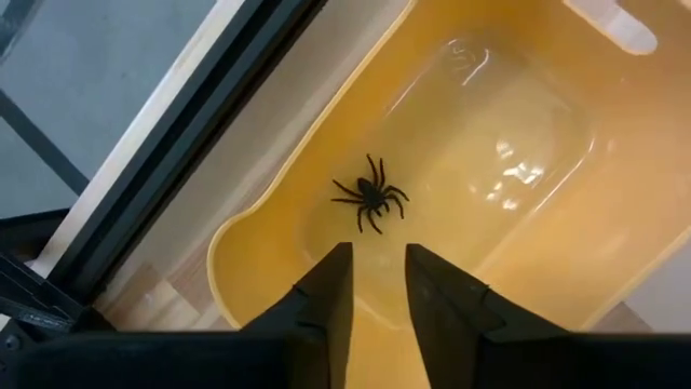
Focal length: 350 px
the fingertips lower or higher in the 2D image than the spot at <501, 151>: lower
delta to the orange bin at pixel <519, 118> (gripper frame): 62 mm to the right; 37 mm up; 53 mm forward
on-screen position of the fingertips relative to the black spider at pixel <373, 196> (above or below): below
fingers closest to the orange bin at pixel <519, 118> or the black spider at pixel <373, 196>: the black spider
